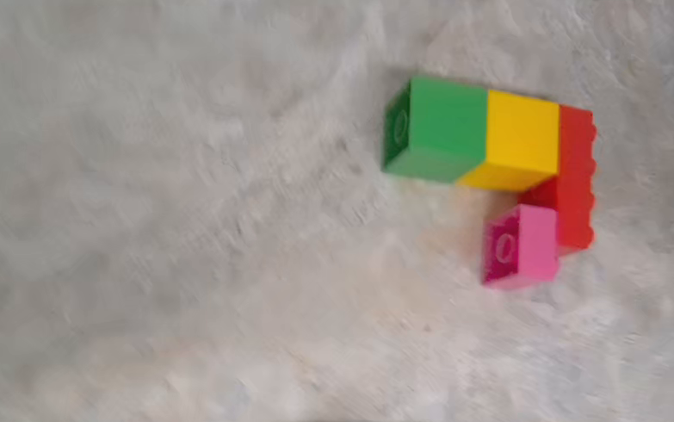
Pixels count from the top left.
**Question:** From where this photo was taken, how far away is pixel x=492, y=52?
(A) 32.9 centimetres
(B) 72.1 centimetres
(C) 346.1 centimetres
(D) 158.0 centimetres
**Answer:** A

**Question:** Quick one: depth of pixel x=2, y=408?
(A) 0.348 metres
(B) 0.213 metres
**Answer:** B

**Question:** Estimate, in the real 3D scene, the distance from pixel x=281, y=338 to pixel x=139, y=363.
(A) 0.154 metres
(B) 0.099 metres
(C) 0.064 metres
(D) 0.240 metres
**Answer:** C

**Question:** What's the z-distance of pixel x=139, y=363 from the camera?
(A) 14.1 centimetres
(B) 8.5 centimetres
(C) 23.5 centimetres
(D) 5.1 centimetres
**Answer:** C

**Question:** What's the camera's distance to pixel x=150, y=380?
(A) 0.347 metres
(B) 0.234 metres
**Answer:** B

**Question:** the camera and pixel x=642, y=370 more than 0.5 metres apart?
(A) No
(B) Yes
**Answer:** A

